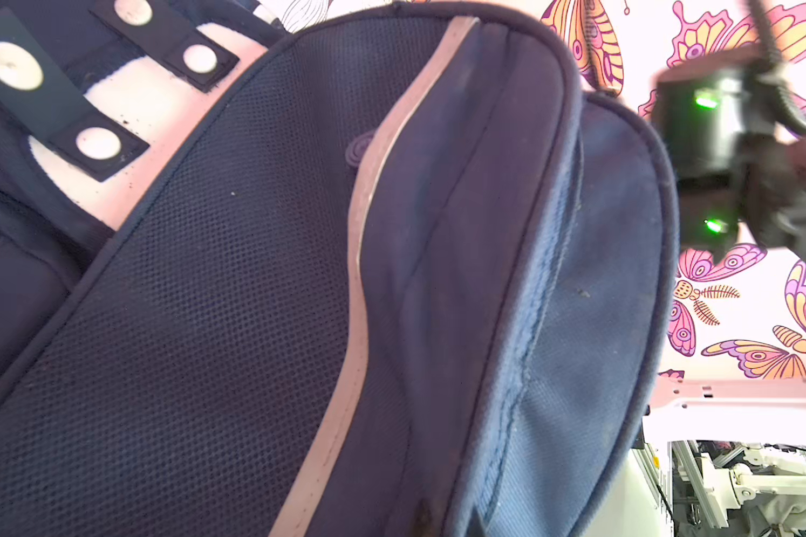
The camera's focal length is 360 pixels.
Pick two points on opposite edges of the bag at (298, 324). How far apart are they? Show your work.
Real size: about 19.4 cm
Edges: (48, 324), (666, 324)
Size in pixels = 666 - 48 = 618 px
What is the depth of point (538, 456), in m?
0.106
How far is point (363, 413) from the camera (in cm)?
12.4
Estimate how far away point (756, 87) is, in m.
0.218
